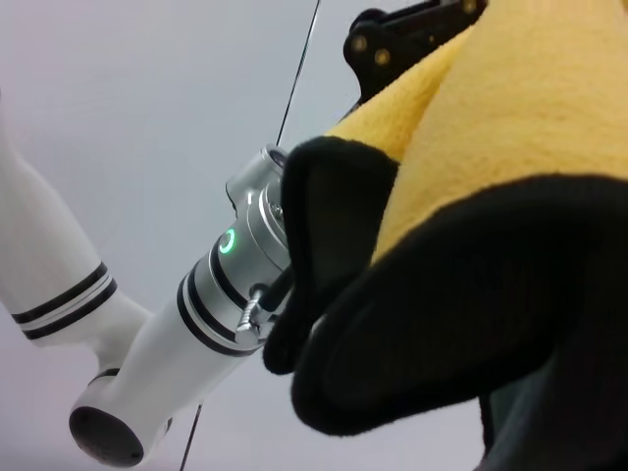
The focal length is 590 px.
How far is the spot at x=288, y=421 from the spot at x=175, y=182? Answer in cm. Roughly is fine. Somewhere around 31cm.
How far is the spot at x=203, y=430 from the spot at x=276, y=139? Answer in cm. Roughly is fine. Somewhere around 35cm.
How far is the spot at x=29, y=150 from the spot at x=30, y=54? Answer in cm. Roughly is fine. Somewhere around 10cm.
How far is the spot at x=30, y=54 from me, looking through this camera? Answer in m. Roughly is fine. Estimated at 0.64m.
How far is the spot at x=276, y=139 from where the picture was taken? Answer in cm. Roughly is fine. 69cm, roughly.
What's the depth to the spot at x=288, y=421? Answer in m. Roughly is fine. The camera is 0.71m from the spot at x=288, y=421.
